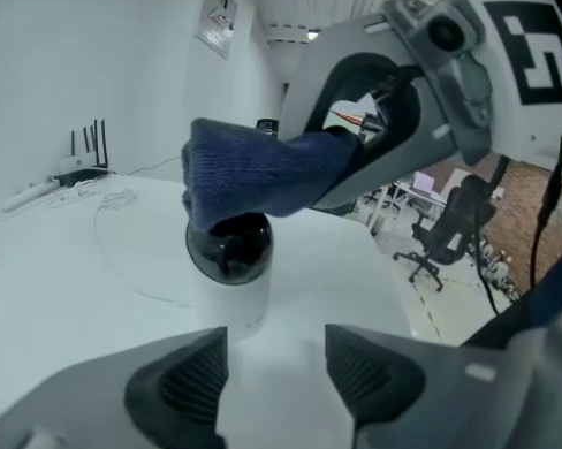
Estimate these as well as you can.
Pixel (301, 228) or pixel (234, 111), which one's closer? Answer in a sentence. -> Between pixel (234, 111) and pixel (301, 228), the one that comes first in depth is pixel (301, 228).
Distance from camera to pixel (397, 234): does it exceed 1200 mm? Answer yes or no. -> Yes
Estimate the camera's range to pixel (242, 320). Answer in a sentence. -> Pixel (242, 320) appears at a camera distance of 120 mm.
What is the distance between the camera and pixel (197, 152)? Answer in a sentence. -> Pixel (197, 152) lies at roughly 66 mm from the camera.
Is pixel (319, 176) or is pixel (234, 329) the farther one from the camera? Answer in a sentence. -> Between pixel (234, 329) and pixel (319, 176), the one that lies farther from the camera is pixel (234, 329).
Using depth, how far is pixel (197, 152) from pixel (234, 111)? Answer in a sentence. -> The actual distance between pixel (197, 152) and pixel (234, 111) is close to 1891 mm.
